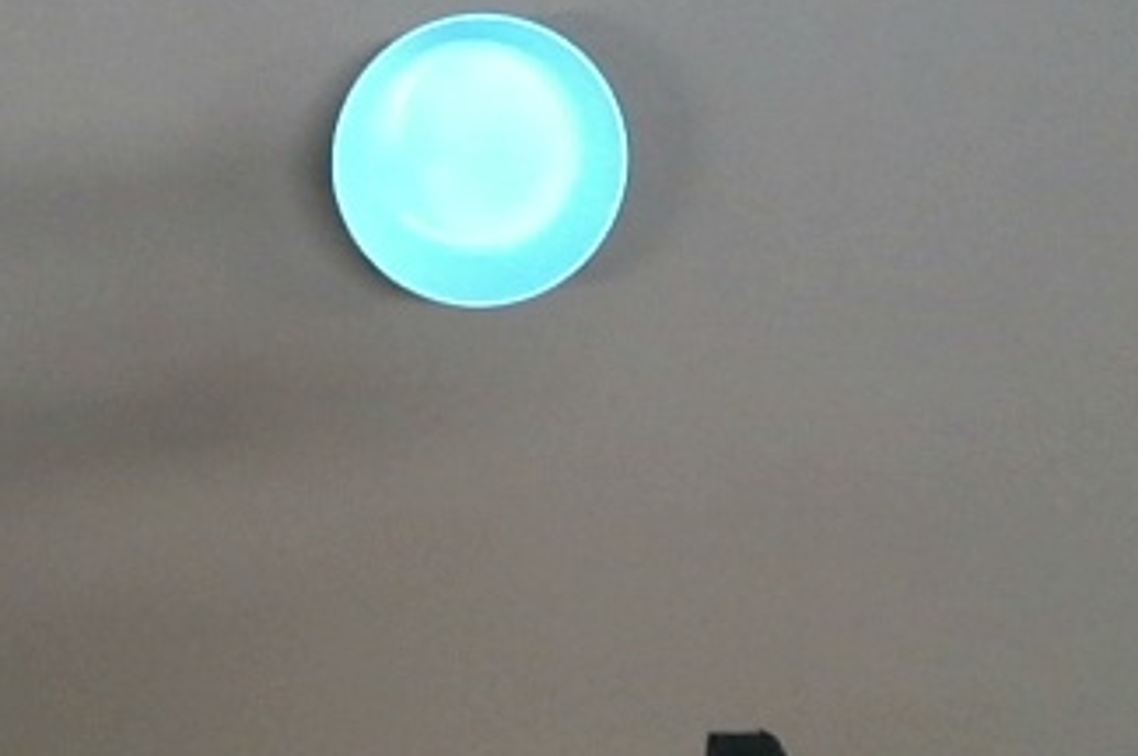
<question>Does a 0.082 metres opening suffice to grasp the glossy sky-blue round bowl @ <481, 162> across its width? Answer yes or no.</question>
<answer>No.</answer>
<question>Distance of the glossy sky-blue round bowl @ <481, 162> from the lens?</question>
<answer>Approximately 591 millimetres.</answer>
